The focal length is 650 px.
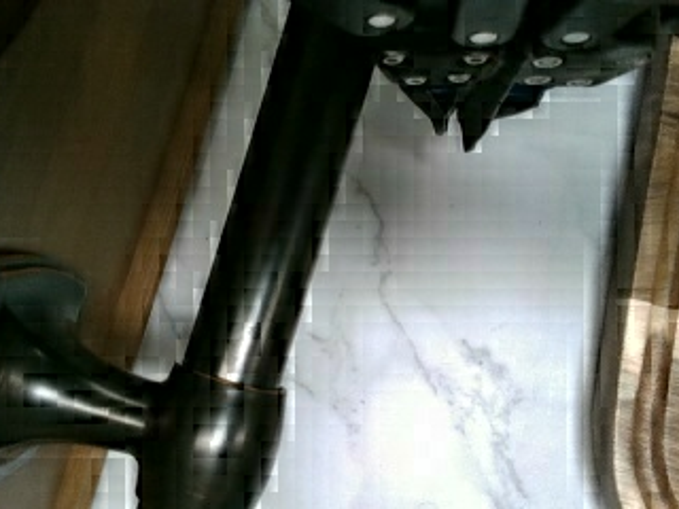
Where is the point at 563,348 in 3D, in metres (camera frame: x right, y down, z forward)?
(0.070, 0.030, 0.208)

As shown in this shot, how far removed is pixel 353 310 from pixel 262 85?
0.267 ft

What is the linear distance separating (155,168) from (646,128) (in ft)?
0.493

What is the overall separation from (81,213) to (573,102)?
0.510ft

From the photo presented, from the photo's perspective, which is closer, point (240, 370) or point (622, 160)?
point (240, 370)

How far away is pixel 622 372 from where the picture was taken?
192mm

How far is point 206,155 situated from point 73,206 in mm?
71

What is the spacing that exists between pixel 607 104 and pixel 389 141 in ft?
0.235

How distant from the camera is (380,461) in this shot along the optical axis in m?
0.207

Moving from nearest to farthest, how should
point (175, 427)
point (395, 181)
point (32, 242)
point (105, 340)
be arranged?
point (175, 427) < point (32, 242) < point (105, 340) < point (395, 181)

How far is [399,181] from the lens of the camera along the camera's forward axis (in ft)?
0.709

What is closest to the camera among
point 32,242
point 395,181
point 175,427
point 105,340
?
point 175,427

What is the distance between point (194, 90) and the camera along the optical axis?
0.656 ft

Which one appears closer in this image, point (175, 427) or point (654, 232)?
point (175, 427)

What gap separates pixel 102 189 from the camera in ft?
0.538

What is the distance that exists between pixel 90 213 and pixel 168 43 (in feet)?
0.169

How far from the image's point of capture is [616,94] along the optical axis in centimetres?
21.5

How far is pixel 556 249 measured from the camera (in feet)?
0.693

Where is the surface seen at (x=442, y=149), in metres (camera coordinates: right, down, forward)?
(0.034, -0.035, 0.216)

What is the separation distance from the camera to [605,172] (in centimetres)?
21.3

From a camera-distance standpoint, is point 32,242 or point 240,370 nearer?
point 240,370

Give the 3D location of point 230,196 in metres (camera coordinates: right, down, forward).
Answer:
(-0.036, -0.019, 0.217)

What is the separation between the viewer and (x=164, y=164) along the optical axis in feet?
0.637
